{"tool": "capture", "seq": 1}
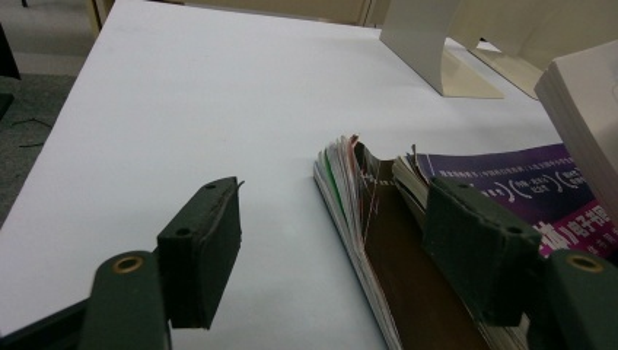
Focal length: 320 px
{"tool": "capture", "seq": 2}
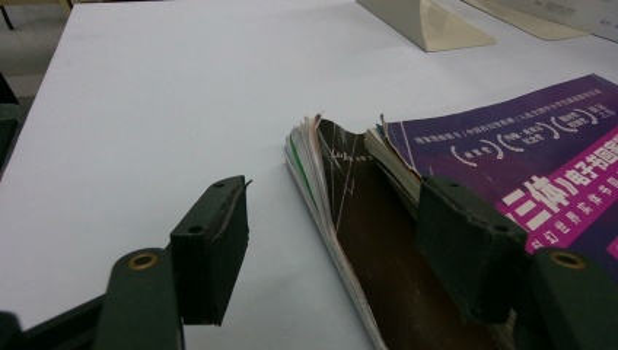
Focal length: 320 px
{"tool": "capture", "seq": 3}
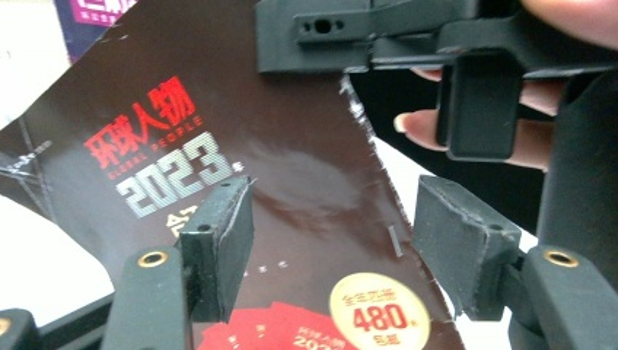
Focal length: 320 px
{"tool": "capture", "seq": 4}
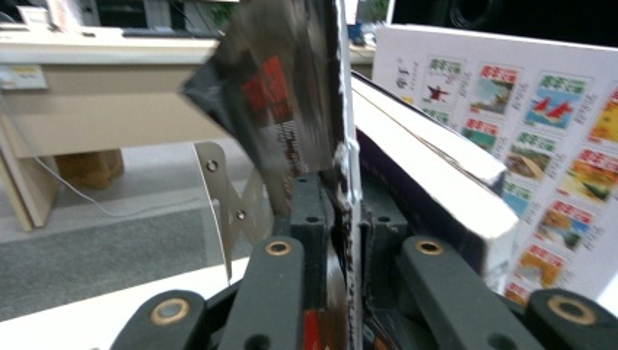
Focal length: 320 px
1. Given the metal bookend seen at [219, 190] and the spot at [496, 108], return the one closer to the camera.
The spot at [496, 108].
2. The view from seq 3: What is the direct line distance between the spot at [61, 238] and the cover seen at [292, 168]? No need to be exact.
30 centimeters.
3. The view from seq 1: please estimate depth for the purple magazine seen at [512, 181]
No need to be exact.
18 centimeters.
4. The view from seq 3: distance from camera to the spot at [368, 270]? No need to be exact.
12 centimeters.
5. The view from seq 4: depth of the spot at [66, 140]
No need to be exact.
122 centimeters.
